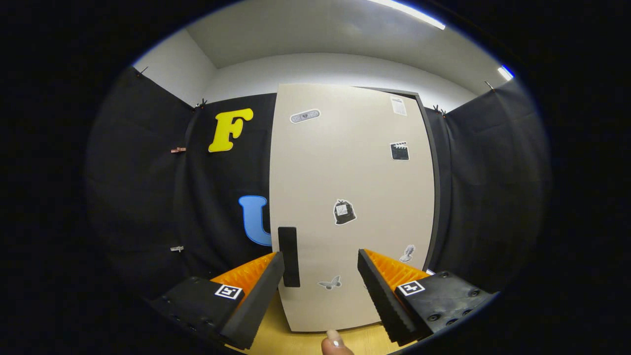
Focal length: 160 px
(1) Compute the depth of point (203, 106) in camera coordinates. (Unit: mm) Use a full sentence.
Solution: Point (203, 106) appears at a camera distance of 855 millimeters.
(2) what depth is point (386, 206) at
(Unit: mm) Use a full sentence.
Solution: The z-distance from the camera to point (386, 206) is 293 millimeters.
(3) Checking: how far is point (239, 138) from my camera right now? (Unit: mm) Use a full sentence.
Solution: The camera sees point (239, 138) at a depth of 840 millimeters.
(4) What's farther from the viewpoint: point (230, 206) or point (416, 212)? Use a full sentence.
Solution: Comparing point (416, 212) and point (230, 206), the more distant object is point (230, 206).
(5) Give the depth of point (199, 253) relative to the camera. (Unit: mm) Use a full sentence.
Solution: The distance between the lens and point (199, 253) is 689 millimeters.
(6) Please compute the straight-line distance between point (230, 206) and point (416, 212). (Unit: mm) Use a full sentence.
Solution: The segment joining point (230, 206) and point (416, 212) has a length of 855 millimeters.
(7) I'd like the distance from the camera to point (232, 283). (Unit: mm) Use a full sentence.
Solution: From the viewpoint of this photo, point (232, 283) is 76 millimeters away.
